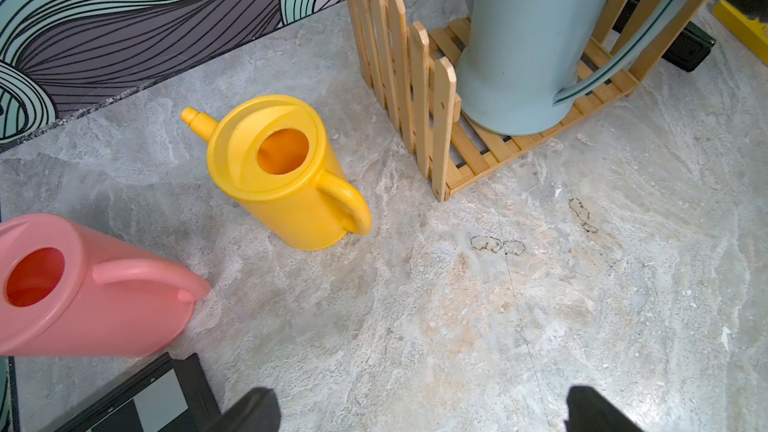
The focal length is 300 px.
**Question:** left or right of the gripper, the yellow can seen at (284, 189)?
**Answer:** left

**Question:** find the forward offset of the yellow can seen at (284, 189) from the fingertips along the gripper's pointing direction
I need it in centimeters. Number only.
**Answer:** 15.3

